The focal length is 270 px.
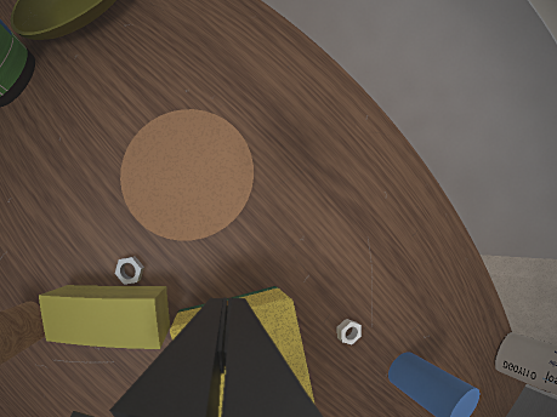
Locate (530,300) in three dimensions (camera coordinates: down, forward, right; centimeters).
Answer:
(32.0, 68.7, 97.4)

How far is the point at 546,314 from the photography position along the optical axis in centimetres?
63.2

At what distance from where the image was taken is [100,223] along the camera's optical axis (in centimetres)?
15.4

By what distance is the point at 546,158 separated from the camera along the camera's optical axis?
30.8 cm

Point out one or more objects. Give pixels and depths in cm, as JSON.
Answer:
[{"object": "nut", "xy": [124, 275], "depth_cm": 15.1}, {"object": "block", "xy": [106, 315], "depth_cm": 11.7}, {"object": "coaster", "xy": [187, 175], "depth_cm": 16.7}, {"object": "cylinder", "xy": [1, 336], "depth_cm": 8.4}]

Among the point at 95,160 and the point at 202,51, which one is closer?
the point at 95,160

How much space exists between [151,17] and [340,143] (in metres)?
0.190

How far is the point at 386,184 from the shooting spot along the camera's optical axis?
20.5 cm

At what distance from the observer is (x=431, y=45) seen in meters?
0.362

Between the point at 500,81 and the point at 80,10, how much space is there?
0.551m

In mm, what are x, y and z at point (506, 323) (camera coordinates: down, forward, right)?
(136, 239, 292)

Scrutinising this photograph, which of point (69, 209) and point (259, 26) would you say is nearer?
point (69, 209)

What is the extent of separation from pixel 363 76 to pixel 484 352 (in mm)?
557

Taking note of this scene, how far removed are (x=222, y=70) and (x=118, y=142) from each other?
0.299ft

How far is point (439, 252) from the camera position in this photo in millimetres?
213

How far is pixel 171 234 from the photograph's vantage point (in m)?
0.161

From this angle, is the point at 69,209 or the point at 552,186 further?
the point at 552,186

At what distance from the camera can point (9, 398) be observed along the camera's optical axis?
111mm
